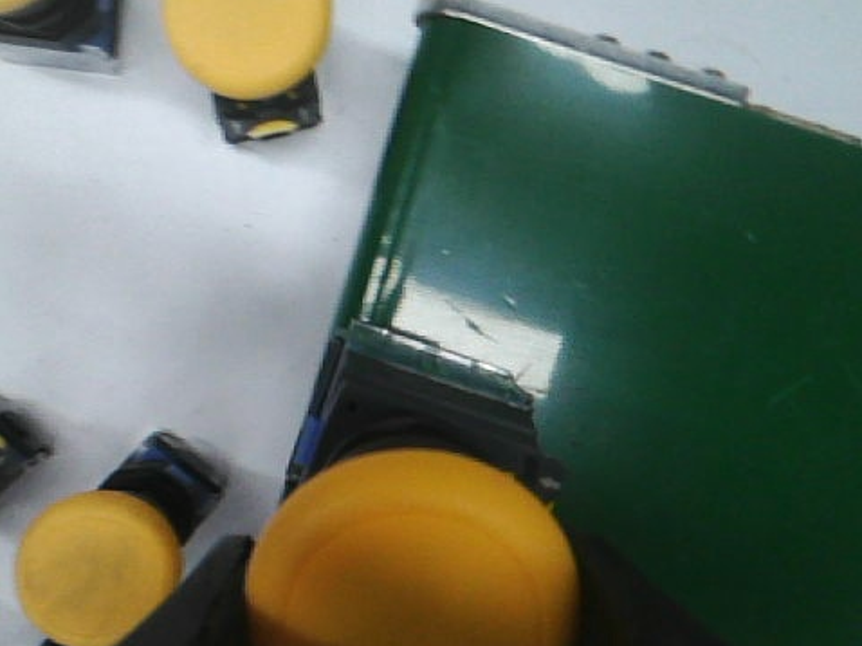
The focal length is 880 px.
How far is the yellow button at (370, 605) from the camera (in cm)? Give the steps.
True size ~ 3.9 cm
Opposite edges: (249, 605), (576, 605)
Apparent size = 576 - 249 = 327 px
Distance = focal length * true size / apparent size = 880 * 3.9 / 327 = 10.5 cm
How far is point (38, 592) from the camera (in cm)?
20.5
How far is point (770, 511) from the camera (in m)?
0.225
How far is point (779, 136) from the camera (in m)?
0.214
